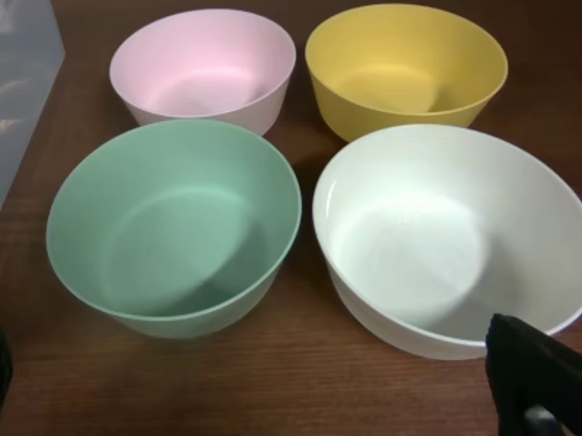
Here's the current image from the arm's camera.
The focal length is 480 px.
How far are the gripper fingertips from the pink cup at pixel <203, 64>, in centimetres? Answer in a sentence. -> Right now, the pink cup at pixel <203, 64> is 29.4 cm from the gripper tips.
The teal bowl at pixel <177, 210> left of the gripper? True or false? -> True.
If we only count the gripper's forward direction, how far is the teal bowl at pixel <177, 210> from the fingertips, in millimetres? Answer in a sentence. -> The approach depth from the fingertips to the teal bowl at pixel <177, 210> is about 170 mm.
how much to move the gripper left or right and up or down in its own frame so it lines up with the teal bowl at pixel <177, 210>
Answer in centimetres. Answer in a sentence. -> It's 3.6 cm left and 6.4 cm down in the gripper's frame.
